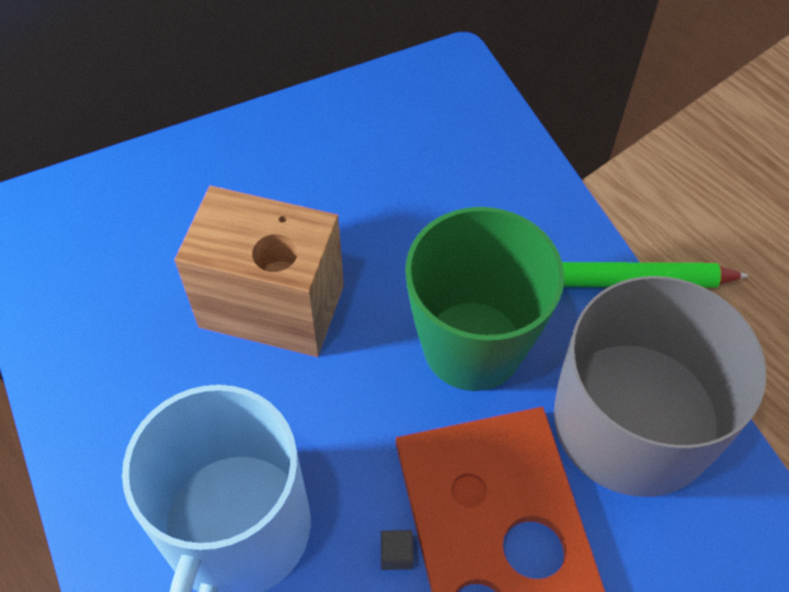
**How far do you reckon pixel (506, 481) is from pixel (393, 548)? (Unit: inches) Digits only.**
3.0

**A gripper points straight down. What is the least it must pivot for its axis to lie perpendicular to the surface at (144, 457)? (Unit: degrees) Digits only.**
90

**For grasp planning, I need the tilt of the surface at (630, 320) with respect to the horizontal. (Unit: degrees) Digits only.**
88

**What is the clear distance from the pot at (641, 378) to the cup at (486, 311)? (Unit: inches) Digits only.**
0.5

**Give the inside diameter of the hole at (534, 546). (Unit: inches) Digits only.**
1.4

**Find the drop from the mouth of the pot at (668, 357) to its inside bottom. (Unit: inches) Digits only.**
3.0

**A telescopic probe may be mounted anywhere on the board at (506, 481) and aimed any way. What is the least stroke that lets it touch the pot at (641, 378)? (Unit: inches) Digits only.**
0.2

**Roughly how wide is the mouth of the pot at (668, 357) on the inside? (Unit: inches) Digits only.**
4.0

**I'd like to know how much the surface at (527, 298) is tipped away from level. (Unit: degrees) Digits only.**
81

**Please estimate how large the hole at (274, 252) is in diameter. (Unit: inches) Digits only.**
1.0

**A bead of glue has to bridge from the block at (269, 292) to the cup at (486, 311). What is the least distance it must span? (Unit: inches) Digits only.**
1.9

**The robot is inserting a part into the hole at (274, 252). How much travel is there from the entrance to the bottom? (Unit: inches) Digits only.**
1.1

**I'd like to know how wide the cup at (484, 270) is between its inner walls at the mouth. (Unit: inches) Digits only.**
3.2

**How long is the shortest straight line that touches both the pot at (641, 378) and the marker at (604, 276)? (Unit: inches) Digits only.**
1.7

